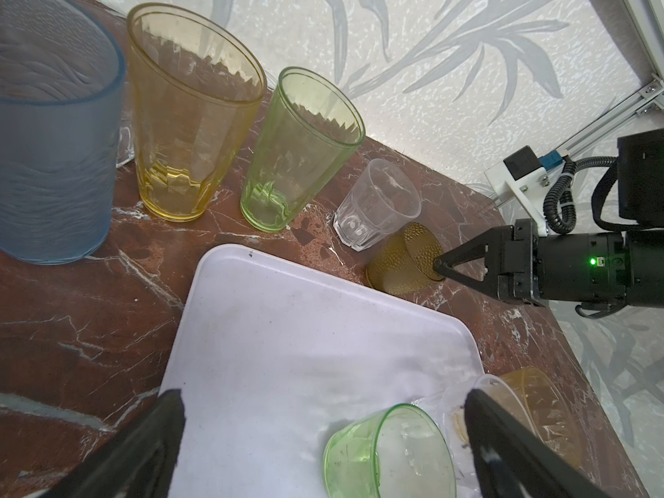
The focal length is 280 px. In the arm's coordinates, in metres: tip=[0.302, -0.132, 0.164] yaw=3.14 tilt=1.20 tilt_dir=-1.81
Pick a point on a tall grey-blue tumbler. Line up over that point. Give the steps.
Tall grey-blue tumbler: pixel (27, 66)
Where the gripper would land: (214, 445)
Offset right in the picture ≈ -0.165 m
Offset up in the picture ≈ 0.153 m
Picture right, in the arm's axes = (cos(yaw), sin(yaw)) = (cos(3.14), sin(3.14)) = (-1.000, 0.002)
Picture up, in the arm's axes = (-sin(yaw), cos(yaw)) = (-0.002, -1.000)
Move = offset right × picture right + offset up × picture up = -0.165 × (-1.000, 0.002) + 0.153 × (-0.002, -1.000) = (0.165, -0.153) m
Target = tip + move = (0.302, -0.132) + (0.165, -0.153) = (0.467, -0.285) m
Length of the move = √(0.165² + (-0.153)²) = 0.225 m
Already lined up (within 0.02 m)? 0.225 ≥ 0.02, so no
